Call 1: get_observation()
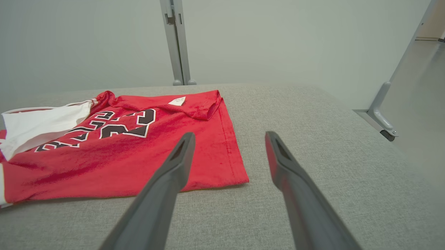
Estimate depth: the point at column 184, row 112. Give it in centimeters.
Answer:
Approx. 32.2 centimeters.
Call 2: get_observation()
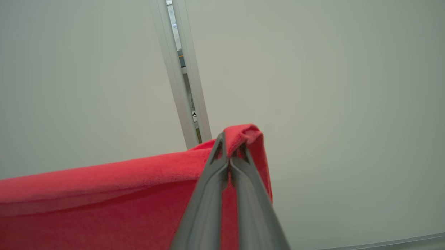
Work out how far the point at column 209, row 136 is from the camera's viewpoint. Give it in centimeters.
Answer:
Approx. 51.6 centimeters.
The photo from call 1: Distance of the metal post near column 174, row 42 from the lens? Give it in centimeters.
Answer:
Approx. 70.9 centimeters.
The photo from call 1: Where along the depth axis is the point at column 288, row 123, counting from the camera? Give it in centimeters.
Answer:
Approx. 33.6 centimeters.
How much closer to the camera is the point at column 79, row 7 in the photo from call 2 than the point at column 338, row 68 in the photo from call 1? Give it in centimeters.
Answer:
34.6 centimeters.
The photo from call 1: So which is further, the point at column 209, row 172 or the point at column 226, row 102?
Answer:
The point at column 226, row 102.
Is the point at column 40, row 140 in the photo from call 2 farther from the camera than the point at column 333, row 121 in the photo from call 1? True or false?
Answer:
True.
